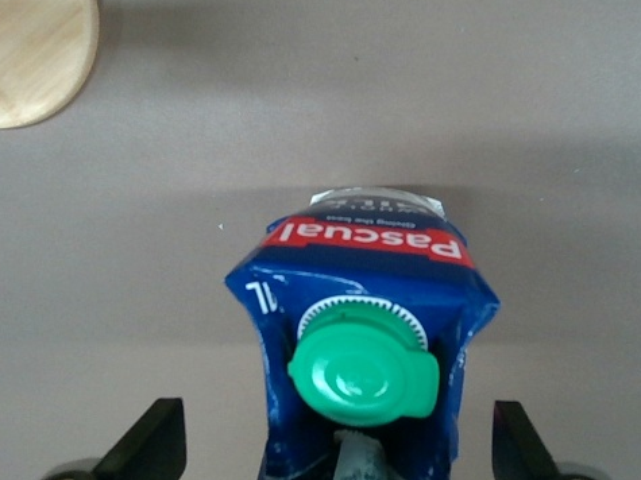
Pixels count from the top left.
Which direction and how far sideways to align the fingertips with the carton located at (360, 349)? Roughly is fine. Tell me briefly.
Looks like 8 millimetres to the right.
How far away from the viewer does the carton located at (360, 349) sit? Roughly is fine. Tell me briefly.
Its depth is about 119 millimetres.
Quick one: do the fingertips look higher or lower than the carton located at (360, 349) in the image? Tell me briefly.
The fingertips are lower in the image.
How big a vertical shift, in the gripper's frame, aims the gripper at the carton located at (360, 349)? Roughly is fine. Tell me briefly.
Move 40 millimetres up.
